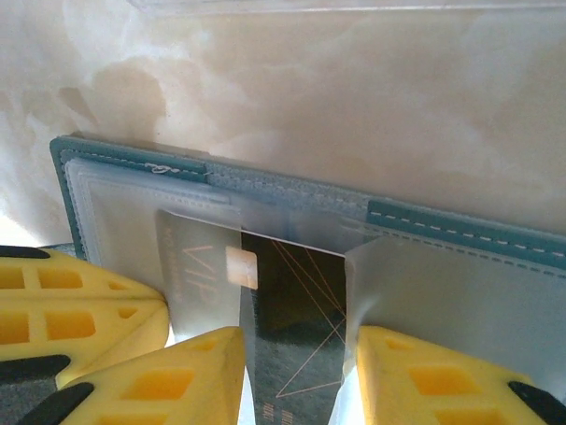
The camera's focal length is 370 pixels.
tool tip to the dark card at pixel (294, 294), distance please

1.3 centimeters

